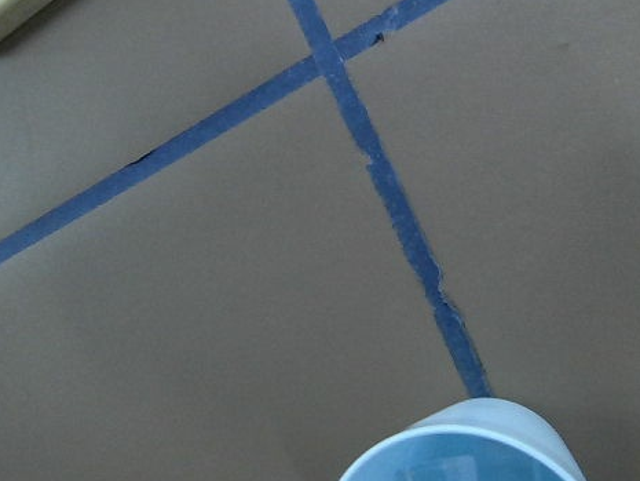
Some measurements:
I want to know how far point 262,29 is from the camera.
1) 13.4 cm
2) 53.0 cm
3) 6.8 cm
4) 26.7 cm
4) 26.7 cm
How far is point 331,47 from me, looking through this camera?
1) 45.3 cm
2) 14.5 cm
3) 25.6 cm
3) 25.6 cm
What's nearer the camera in this picture, point 57,57 or point 552,186?
1) point 57,57
2) point 552,186
2) point 552,186
Tell me the distance from the viewpoint to point 625,336.
1) 21.6 cm
2) 37.7 cm
1) 21.6 cm
